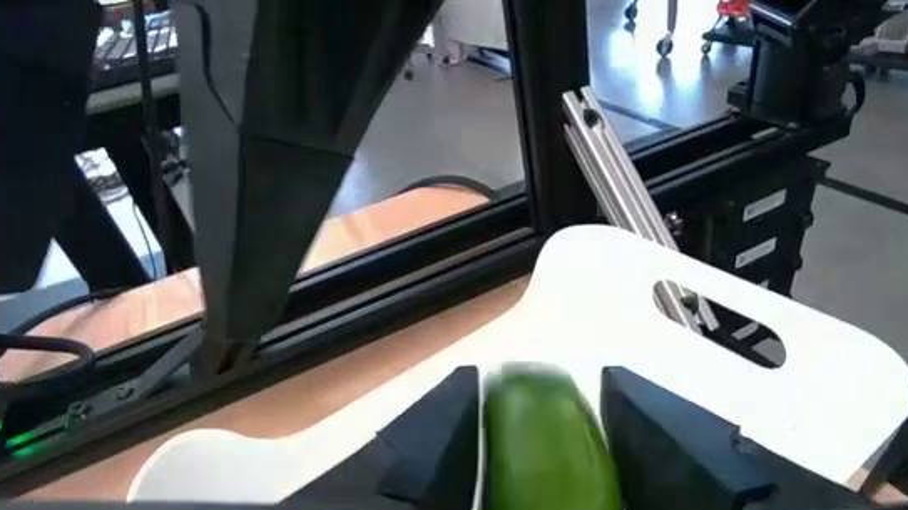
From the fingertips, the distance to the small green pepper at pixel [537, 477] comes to 1.0 inches.
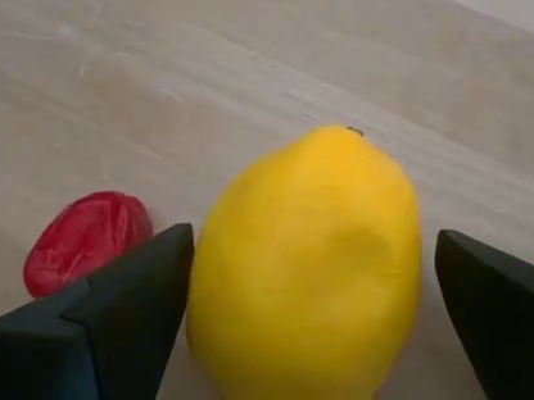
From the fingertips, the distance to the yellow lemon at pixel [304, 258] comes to 1.1 inches.
